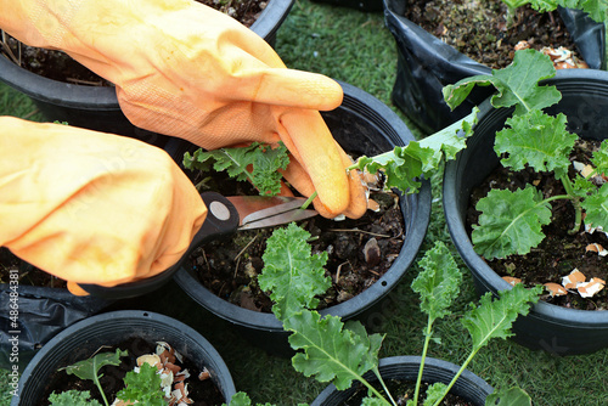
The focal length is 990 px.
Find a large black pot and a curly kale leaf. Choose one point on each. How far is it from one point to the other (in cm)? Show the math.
Large black pot: at (415, 208), depth ≈ 89.4 cm
Curly kale leaf: at (418, 156), depth ≈ 82.6 cm
Gap across the image ≈ 4.4 cm
Depth gap = 89.4 - 82.6 = 6.8 cm
Straight-line distance = √(gap across the image² + depth gap²) = √(4.4² + 6.8²) = 8.1 cm
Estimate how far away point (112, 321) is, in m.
0.894
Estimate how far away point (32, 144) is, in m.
0.717
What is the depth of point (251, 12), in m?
1.020
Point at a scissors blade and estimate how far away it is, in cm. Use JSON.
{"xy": [269, 210], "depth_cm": 91.7}
